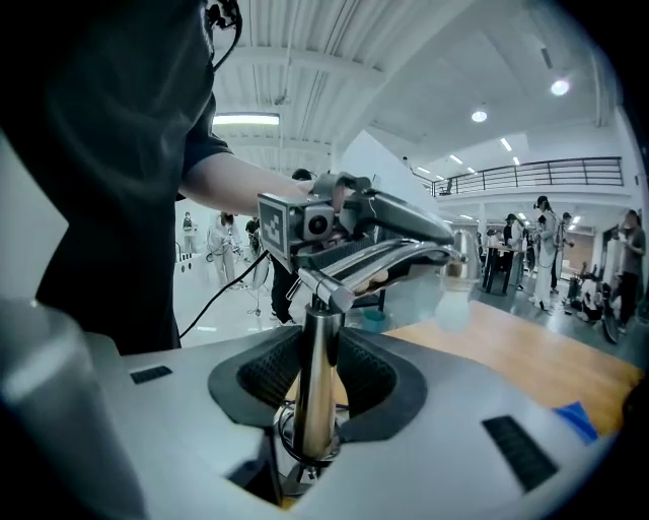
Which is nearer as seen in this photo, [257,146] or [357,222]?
[357,222]

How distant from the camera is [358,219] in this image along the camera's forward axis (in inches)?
6.00

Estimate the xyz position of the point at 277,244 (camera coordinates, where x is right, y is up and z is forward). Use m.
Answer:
(-0.044, 0.011, 0.141)

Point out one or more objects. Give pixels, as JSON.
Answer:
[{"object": "upright chrome post", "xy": [314, 375]}]

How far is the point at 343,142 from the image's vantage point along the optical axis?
2346mm

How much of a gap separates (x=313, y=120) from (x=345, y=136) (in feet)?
1.929

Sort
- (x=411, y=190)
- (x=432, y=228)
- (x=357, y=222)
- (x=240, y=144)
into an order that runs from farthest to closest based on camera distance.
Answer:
(x=411, y=190)
(x=240, y=144)
(x=357, y=222)
(x=432, y=228)

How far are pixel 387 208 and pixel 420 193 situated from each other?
537.7cm

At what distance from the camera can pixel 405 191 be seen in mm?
3744

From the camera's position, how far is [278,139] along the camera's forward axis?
101.55 inches

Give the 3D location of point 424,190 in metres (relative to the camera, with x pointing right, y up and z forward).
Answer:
(3.299, 2.149, 4.274)

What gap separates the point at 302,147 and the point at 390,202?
340.4cm

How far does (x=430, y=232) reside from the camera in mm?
113

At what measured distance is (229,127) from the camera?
2032 mm

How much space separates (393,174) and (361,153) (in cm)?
115.5

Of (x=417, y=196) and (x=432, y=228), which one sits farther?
(x=417, y=196)

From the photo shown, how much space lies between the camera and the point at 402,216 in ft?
0.413

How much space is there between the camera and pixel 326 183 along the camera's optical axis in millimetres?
157
